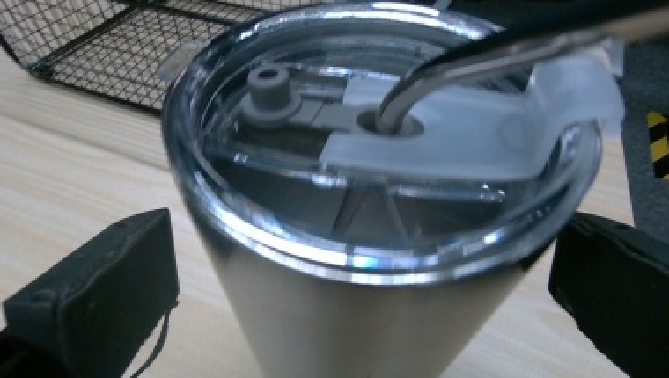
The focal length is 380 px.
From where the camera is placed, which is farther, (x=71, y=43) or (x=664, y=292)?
(x=71, y=43)

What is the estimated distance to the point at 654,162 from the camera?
123.5 centimetres

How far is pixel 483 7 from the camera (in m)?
1.841

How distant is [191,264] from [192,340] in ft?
0.153

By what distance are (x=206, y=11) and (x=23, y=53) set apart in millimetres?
193

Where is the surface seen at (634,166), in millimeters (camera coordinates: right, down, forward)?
(952, -72, 1226)

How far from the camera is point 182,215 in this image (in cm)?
25.5

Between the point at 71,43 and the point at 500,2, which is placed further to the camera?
the point at 500,2

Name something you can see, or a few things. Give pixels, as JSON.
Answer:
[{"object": "steel tumbler", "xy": [360, 334]}]

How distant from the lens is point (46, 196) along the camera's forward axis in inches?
10.48

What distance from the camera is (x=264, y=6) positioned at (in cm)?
46.2

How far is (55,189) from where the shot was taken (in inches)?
10.64

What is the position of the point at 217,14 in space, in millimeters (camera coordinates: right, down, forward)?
(-139, -206, 452)

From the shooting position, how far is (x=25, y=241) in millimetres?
241

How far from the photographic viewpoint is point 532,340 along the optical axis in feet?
0.671

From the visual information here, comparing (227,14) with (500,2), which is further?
(500,2)

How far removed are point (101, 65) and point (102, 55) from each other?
0.019 m

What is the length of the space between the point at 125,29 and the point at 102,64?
7.6 centimetres
